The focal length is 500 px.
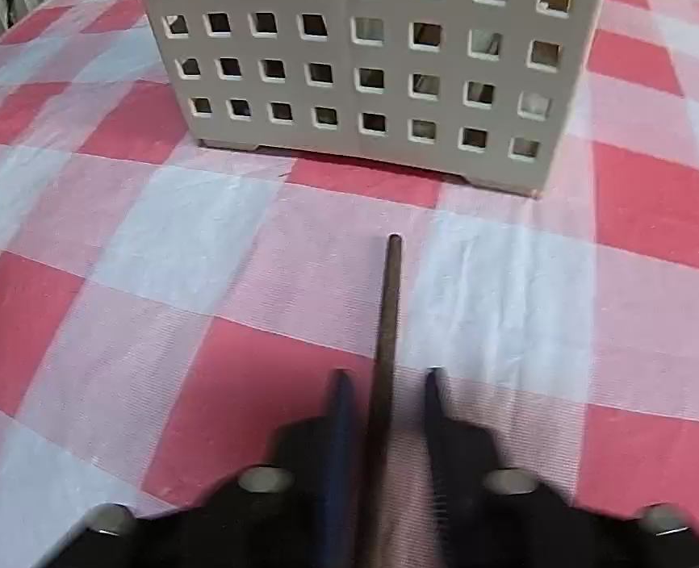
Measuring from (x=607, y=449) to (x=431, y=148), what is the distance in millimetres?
110

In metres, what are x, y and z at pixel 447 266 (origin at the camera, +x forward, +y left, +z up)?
(0.155, -0.031, 0.005)

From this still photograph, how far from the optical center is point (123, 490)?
12.2 cm

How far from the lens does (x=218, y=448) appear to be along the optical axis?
0.129 m

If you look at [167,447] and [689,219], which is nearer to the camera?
[167,447]

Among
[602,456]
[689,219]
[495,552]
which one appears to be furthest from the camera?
[689,219]

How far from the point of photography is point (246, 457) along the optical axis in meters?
0.127

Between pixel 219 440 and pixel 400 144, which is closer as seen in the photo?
pixel 219 440

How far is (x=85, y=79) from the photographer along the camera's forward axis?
9.73 inches

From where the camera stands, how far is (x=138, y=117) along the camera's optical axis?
0.709 feet

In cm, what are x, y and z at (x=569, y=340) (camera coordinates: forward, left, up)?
(13.7, -6.5, -1.7)

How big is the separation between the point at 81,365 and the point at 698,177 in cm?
24.7

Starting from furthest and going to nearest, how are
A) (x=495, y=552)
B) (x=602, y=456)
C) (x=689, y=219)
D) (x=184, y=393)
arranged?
(x=689, y=219)
(x=184, y=393)
(x=602, y=456)
(x=495, y=552)

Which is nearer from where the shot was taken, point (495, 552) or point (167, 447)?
point (495, 552)

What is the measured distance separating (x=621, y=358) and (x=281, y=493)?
0.354 ft

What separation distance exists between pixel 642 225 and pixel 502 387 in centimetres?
8.5

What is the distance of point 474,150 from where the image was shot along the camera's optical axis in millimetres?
157

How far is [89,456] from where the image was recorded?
0.128 m

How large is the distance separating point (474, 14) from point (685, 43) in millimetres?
229

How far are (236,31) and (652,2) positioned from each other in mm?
309

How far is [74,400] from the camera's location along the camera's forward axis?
5.44 inches

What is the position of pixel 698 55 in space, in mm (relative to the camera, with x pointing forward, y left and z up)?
(228, -213, 141)

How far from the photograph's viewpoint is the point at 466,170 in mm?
166
